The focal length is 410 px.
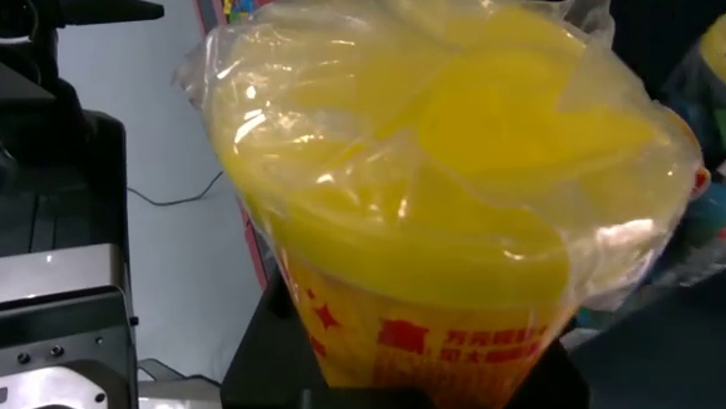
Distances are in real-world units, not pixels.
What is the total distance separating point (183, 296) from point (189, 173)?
432 millimetres

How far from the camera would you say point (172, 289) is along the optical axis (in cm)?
116.5

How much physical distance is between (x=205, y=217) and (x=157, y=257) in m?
0.186

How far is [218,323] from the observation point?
1122 millimetres

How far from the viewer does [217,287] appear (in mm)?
1176

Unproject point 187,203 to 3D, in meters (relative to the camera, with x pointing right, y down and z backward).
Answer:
(-0.577, -0.002, -1.323)

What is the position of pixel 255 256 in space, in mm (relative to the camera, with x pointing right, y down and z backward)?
(-330, 158, -1235)

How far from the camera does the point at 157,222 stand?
50.44 inches

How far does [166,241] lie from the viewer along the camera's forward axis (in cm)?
124.7

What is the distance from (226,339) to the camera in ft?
3.608

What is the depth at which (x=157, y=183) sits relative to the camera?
1.339 metres

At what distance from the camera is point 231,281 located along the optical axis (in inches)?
46.89

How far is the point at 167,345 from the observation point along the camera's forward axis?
1.078 metres

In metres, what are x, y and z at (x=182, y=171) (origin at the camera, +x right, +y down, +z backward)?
(-0.616, -0.113, -1.372)

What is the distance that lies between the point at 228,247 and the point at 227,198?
0.603 feet
